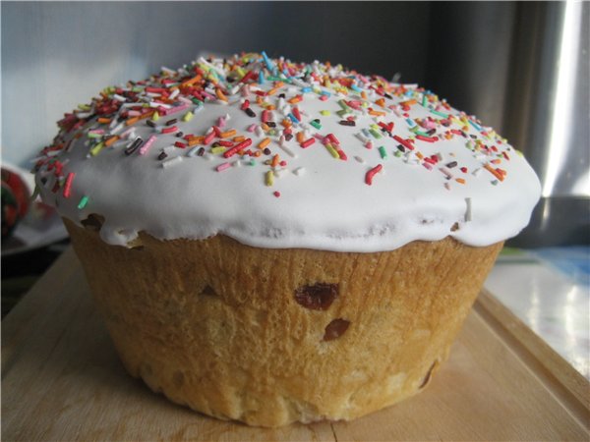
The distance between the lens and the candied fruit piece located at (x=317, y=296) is 0.285 meters.
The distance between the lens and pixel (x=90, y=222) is 0.288 meters.
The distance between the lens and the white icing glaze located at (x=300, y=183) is 0.268 meters.
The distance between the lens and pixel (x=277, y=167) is 0.271 meters.
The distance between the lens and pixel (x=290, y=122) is 0.288 meters.
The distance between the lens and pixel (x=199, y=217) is 0.265 meters.
